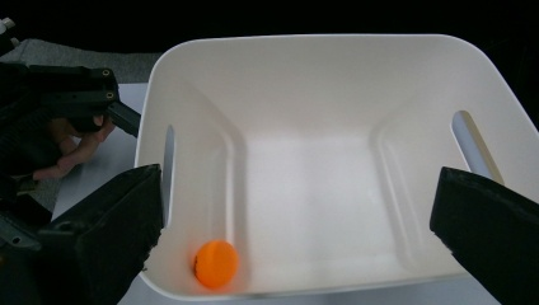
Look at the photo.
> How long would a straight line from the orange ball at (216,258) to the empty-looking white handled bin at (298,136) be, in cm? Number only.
16.6
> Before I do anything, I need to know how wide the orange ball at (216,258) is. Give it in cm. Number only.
3.9
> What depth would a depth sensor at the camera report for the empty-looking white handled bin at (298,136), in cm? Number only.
33.5
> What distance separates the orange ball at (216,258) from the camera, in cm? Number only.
24.7
